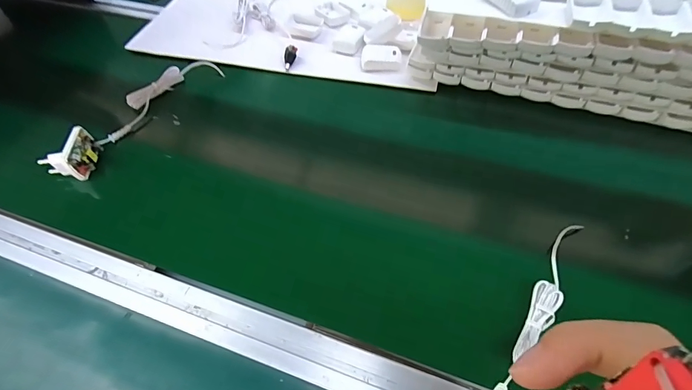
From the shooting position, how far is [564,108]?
0.503 metres

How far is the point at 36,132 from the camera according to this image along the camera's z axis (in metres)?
0.758

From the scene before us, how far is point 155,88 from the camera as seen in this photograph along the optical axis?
551 millimetres

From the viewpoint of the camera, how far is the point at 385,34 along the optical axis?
0.588 metres

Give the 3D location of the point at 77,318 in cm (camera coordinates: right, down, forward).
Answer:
(-25.8, 11.9, 36.0)

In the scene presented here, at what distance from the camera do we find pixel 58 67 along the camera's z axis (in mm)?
774

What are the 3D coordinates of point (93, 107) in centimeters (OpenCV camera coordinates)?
(-57.1, -19.8, 84.8)

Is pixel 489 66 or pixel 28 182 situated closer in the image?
pixel 489 66

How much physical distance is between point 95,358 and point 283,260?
0.980ft

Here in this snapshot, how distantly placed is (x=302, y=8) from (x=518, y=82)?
15.96 inches

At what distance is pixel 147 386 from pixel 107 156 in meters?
0.309

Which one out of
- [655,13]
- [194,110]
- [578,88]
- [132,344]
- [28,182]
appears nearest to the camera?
[132,344]

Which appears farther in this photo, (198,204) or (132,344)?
(198,204)

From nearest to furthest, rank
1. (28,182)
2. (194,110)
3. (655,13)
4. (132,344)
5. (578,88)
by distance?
(132,344), (655,13), (578,88), (194,110), (28,182)

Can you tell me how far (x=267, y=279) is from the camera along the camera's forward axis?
1.944 feet

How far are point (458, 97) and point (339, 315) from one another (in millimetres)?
401

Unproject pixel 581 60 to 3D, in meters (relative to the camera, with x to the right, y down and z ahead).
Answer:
(0.275, -0.156, 0.438)

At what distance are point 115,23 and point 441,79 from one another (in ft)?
2.309

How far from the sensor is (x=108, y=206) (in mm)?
489

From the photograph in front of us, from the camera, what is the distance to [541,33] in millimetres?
465

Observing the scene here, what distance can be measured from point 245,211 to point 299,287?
0.519 ft

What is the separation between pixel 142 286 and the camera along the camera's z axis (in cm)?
37.8
